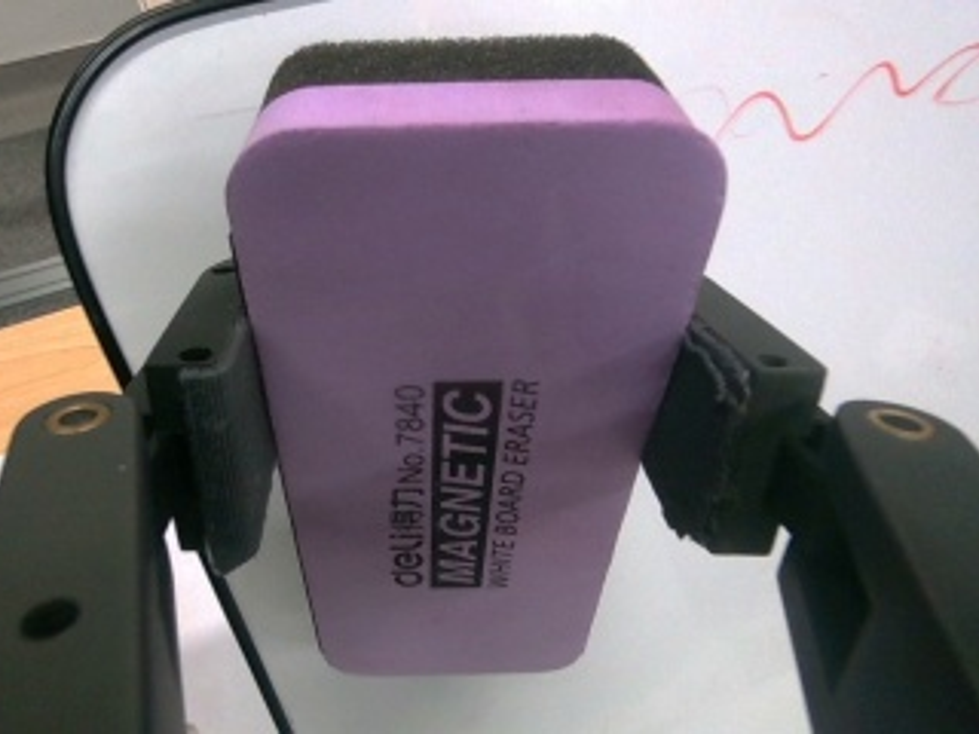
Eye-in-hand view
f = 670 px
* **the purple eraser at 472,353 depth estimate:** 9.1 centimeters.
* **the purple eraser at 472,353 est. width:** 5.7 centimeters.
